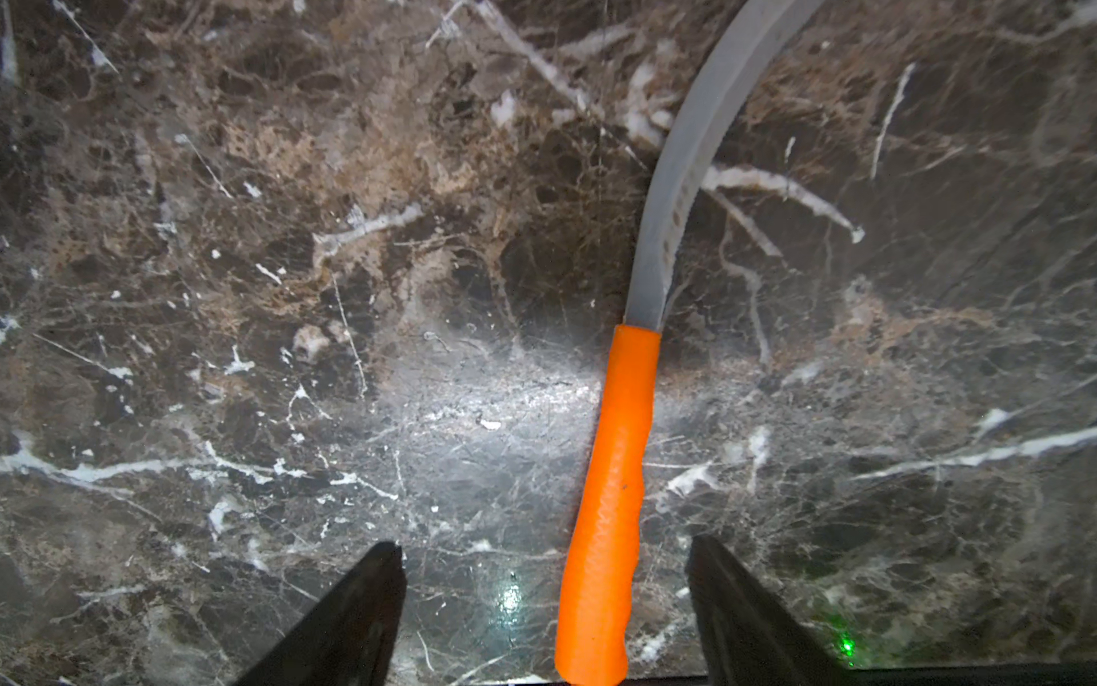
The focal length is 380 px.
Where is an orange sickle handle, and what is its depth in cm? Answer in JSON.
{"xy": [596, 594], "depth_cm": 15.0}
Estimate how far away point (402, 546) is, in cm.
18.0
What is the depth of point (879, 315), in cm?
12.7
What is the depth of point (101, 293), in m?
0.153
